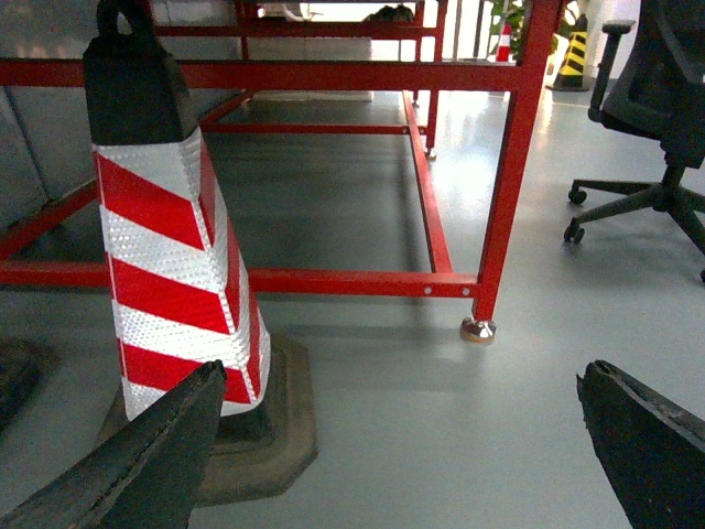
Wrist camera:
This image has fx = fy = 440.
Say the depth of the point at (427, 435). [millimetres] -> 773 millimetres.
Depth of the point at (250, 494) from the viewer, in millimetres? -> Estimated at 669 millimetres.
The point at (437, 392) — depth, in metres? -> About 0.859 metres from the camera.
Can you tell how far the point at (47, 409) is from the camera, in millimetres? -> Roughly 817 millimetres from the viewpoint.
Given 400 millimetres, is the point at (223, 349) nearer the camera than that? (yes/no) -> No
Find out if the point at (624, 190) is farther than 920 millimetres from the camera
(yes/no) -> Yes
